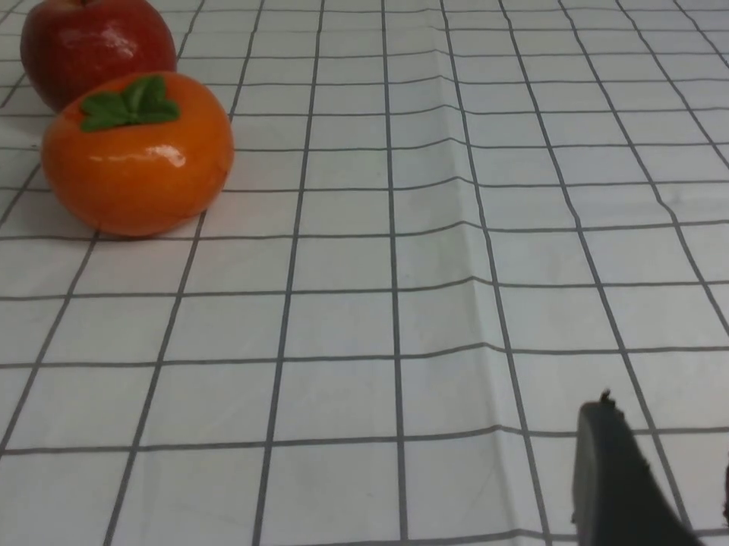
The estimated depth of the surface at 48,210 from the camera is 14 inches.
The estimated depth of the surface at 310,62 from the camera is 19 inches.
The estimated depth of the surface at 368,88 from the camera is 18 inches.
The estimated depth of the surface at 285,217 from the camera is 14 inches.
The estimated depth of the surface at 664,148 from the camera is 15 inches.
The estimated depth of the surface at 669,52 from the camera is 19 inches.
